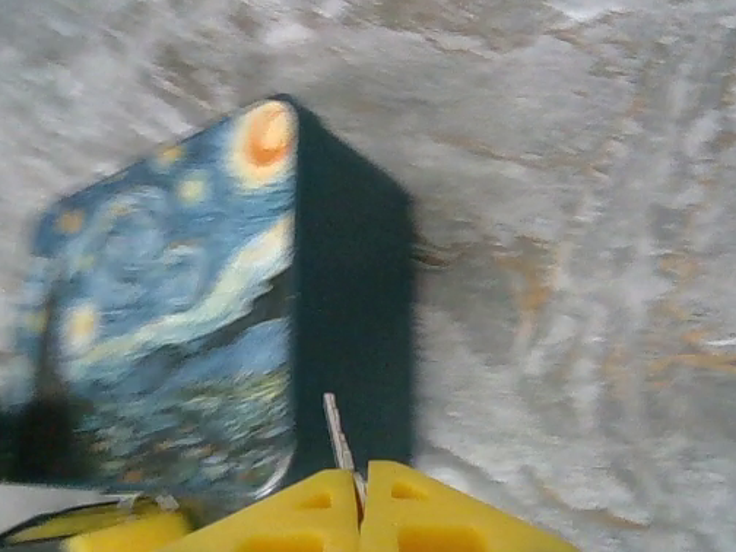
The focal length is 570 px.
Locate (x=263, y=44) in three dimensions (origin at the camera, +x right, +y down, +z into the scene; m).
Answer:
(-0.060, -0.133, 0.327)

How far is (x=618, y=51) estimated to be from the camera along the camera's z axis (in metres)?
0.219

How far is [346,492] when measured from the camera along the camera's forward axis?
8.0cm

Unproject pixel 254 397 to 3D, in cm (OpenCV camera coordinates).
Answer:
(-3.3, 3.5, 16.4)

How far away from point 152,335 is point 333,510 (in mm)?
143

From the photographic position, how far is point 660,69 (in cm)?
20.9

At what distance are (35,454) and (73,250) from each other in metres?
0.085

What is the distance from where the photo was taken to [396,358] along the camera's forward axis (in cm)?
21.8

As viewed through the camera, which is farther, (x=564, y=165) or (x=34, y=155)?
(x=34, y=155)

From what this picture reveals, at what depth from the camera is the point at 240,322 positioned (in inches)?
6.90

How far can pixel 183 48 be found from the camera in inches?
14.52

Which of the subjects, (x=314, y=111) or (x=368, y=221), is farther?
(x=314, y=111)

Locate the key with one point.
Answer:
(338,434)

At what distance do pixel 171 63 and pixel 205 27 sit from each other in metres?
0.034

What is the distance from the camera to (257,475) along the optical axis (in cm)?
15.8

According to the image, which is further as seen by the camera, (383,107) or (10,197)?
(10,197)

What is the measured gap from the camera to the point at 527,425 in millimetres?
207

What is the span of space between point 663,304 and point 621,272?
1.7cm
